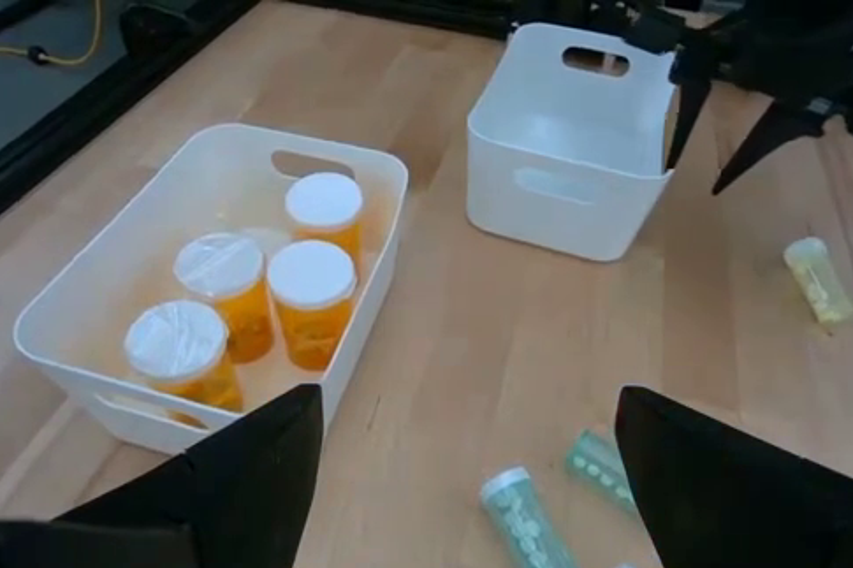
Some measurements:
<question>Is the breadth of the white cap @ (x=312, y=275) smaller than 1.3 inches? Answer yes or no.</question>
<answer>No</answer>
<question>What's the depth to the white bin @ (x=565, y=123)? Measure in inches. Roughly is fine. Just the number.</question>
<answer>21</answer>
